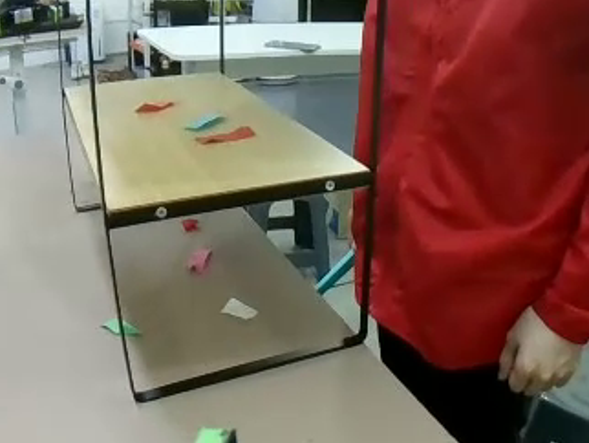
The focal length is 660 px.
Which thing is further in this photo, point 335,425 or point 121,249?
point 121,249

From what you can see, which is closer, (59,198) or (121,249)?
(121,249)

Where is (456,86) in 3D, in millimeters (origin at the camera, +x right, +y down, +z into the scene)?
(142, -121, 564)

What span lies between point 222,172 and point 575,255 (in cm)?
31.3

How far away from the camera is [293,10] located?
5.330 metres

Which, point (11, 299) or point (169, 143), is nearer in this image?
point (169, 143)

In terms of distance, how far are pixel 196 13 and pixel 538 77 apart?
507.5cm

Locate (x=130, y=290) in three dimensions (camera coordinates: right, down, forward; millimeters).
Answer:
(-168, 68, 657)

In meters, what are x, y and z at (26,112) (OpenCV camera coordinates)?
(-1.129, -0.456, 2.585)

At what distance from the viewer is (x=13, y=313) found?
60.9 cm

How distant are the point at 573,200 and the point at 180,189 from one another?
1.136 ft

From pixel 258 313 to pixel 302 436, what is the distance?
0.174 m

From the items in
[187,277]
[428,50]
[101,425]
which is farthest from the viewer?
[187,277]

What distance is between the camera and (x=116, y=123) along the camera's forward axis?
2.059ft

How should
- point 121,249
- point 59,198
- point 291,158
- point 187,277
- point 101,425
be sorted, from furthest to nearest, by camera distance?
point 59,198, point 121,249, point 187,277, point 291,158, point 101,425

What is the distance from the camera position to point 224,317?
0.613m

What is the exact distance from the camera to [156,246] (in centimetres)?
74.5

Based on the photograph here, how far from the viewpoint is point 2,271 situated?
685mm

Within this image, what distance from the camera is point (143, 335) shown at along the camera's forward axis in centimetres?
58.5

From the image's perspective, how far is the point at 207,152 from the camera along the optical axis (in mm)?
543

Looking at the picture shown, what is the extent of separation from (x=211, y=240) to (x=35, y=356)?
267 mm

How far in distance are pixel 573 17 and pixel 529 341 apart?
301 mm

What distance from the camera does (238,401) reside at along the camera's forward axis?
504mm
